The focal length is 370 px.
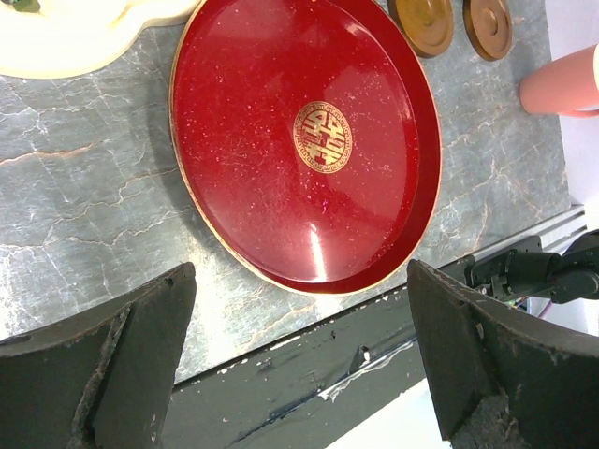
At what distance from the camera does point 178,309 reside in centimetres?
12.9

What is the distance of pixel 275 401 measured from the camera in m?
0.322

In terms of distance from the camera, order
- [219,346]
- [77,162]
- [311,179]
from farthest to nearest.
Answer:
[311,179] > [219,346] > [77,162]

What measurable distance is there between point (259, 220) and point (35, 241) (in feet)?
0.520

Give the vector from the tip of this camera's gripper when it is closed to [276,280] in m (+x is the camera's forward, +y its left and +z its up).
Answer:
(0.157, 0.022, -0.026)

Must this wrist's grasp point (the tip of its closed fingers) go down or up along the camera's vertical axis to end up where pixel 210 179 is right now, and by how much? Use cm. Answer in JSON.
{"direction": "up", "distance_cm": 5.7}

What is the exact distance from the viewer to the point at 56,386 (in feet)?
0.215

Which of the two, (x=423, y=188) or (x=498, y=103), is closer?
(x=423, y=188)

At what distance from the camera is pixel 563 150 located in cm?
66.7

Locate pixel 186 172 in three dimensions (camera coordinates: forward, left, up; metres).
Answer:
(0.281, 0.091, 0.041)

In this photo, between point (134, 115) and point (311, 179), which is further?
point (311, 179)

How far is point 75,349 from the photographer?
0.234 ft

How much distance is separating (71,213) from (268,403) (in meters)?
0.218

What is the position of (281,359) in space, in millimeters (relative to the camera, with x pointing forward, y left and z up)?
(328, 21, -120)

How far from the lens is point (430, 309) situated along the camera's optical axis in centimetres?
12.3

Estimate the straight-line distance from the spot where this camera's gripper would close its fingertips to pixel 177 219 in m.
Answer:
0.166

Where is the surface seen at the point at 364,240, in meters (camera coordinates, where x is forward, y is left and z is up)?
(0.383, -0.062, -0.016)

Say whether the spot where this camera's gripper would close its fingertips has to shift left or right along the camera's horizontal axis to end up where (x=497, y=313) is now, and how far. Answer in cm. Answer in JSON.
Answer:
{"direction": "right", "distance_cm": 5.1}

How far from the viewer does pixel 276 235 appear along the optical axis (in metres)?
0.325

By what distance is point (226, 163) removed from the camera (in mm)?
301

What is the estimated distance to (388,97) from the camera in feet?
1.343

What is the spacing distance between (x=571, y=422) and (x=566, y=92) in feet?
2.014

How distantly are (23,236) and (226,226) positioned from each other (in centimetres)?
13.4

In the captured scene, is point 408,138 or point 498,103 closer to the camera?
point 408,138

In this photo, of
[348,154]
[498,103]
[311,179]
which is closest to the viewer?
[311,179]

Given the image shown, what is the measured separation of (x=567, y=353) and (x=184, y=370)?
0.276 meters

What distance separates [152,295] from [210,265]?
190 millimetres
